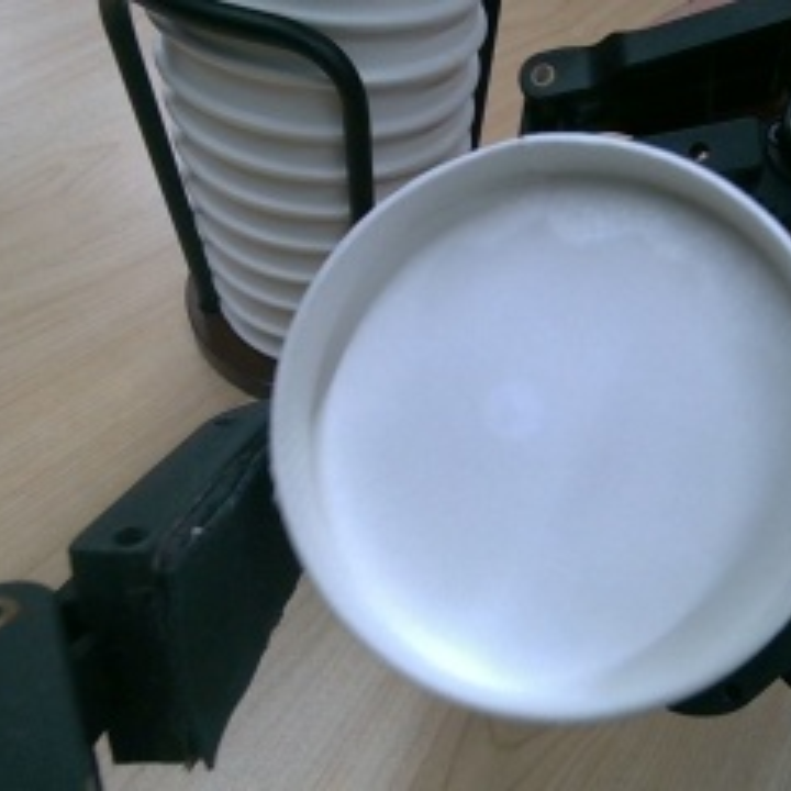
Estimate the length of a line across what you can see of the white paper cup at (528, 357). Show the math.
Physical span ≈ 6.0 cm
Opposite edges: (436, 171), (695, 690)
Apparent span = sqrt((695 - 436)^2 + (690 - 171)^2) = 580 px
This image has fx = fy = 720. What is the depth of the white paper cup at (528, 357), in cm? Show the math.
Depth = focal length * physical span / apparent span = 720 * 6.0 / 580 = 7.4 cm
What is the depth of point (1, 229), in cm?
27.9
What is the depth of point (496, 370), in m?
0.08
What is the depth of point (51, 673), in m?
0.06
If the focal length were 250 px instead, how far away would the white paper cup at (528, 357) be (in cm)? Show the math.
Depth = focal length * physical span / apparent span = 250 * 6.0 / 580 = 2.6 cm
